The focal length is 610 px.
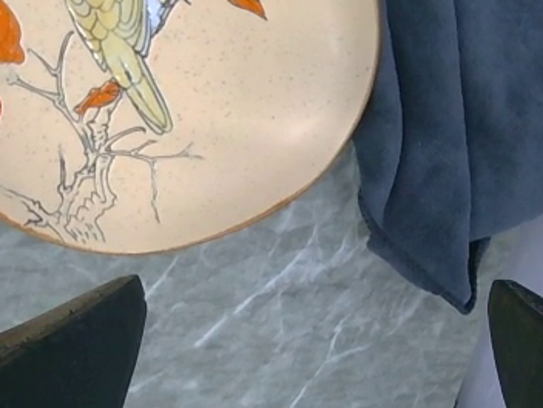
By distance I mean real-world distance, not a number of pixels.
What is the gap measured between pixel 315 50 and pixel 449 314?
0.203 meters

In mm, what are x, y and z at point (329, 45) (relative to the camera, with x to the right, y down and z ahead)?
(27, -72, 277)

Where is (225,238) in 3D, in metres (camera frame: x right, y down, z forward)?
(-0.024, 0.019, 0.329)

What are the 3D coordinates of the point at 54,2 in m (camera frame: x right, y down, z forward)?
(-0.088, -0.082, 0.259)

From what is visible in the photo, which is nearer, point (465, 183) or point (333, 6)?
point (333, 6)

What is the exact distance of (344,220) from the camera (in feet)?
1.120

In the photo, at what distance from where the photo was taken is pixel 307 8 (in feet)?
0.893

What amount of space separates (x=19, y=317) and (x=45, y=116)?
0.108 meters

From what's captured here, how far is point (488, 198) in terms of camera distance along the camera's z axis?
1.071ft

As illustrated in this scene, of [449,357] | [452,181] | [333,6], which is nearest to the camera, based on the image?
[333,6]

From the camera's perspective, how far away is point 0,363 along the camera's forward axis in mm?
94

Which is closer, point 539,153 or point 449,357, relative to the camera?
point 539,153

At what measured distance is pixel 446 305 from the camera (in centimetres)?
38.3

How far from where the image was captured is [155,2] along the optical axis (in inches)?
10.49

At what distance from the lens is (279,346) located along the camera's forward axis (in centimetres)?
36.2

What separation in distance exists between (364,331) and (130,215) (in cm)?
16.6

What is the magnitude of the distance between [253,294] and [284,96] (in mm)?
118

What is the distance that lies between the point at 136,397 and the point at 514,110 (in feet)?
0.864

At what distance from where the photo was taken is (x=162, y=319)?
33.7 cm

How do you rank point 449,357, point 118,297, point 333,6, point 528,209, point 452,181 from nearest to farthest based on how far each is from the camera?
point 118,297 → point 333,6 → point 452,181 → point 528,209 → point 449,357

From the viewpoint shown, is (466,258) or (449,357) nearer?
(466,258)

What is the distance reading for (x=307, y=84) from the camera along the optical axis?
284 millimetres
